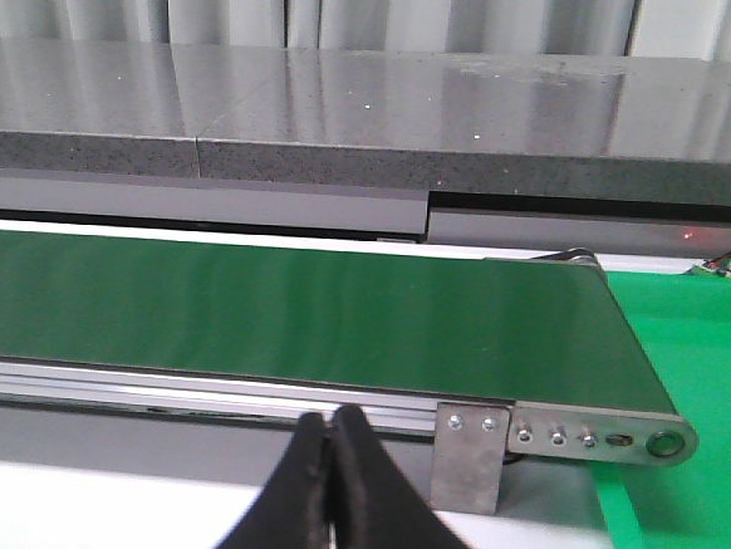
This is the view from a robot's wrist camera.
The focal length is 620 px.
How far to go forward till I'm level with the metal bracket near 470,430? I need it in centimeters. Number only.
15.7
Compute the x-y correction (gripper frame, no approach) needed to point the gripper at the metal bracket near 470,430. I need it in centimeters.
6.6 right, 9.8 down
